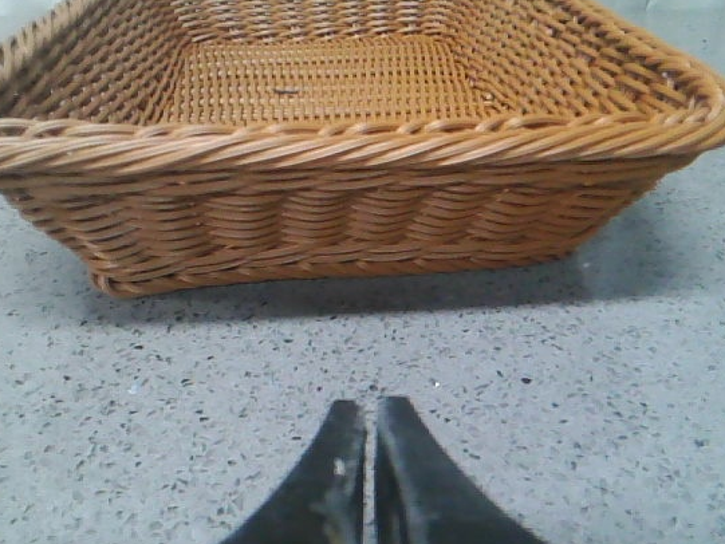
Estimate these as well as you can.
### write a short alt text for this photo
a robot gripper in front of a brown wicker basket on a speckled grey countertop.

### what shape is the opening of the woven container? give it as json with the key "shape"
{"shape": "rectangular"}

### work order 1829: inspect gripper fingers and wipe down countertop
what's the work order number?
work order 1829

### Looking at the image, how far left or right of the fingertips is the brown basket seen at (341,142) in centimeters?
left: 0.6

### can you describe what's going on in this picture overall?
a woven wicker basket sits on a pale grey speckled surface, and it looks nearly empty. dark gripper fingers poke in from the bottom of the frame, pointing toward it.

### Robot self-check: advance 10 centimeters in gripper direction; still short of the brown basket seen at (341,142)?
No

